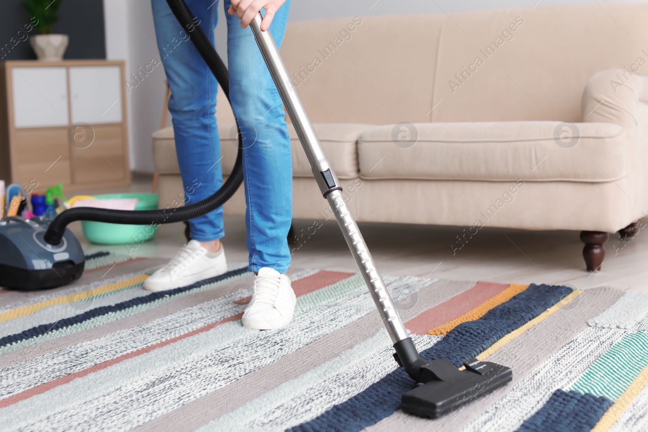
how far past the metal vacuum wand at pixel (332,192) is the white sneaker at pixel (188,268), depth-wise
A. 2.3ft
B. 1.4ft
A

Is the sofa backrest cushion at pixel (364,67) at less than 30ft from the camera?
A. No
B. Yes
B

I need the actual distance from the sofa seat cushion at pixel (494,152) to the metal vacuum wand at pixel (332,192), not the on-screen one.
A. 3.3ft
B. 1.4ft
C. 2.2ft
A

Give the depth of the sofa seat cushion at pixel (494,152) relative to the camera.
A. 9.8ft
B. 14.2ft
A

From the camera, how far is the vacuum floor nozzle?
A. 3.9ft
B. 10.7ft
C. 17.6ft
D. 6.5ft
D

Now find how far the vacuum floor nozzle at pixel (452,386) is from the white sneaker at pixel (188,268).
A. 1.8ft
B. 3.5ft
B

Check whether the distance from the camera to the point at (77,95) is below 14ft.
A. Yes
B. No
B

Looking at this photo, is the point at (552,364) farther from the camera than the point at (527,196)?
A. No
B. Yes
A

